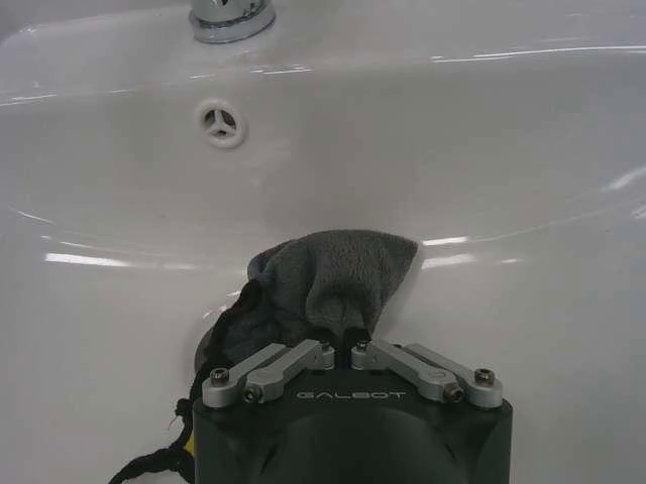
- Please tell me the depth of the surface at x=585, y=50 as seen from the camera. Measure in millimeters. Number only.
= 174
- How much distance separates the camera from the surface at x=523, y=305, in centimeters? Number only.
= 23.3
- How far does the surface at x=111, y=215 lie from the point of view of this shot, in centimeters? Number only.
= 26.9
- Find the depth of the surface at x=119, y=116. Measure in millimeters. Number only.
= 227
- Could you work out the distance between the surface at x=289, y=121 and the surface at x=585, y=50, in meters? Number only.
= 0.143
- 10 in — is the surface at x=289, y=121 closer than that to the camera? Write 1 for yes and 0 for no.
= 1
